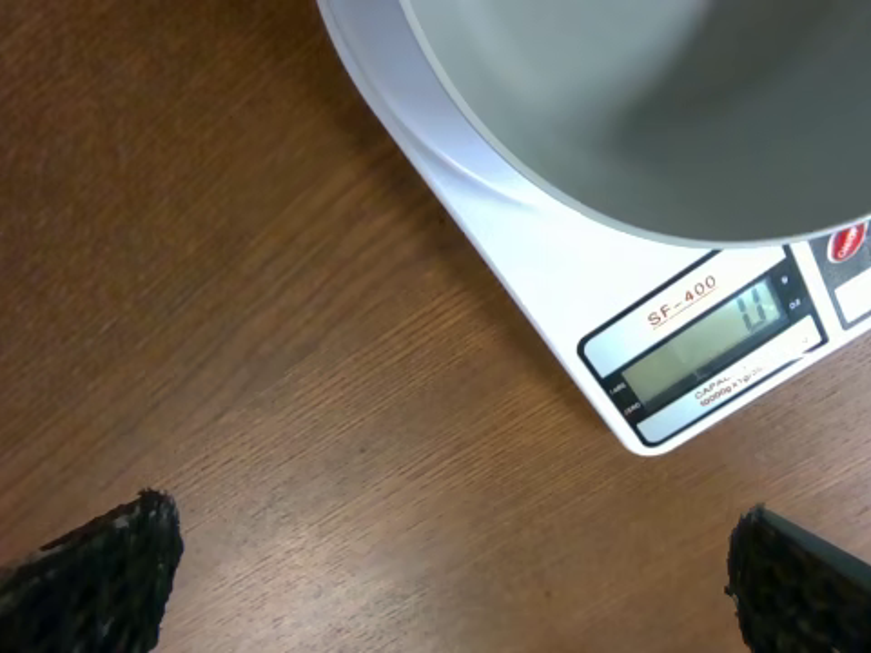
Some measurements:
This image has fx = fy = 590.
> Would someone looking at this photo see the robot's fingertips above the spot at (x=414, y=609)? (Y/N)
Y
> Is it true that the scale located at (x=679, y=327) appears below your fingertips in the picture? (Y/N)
N
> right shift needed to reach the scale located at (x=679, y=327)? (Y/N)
Y
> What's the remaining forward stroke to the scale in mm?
91
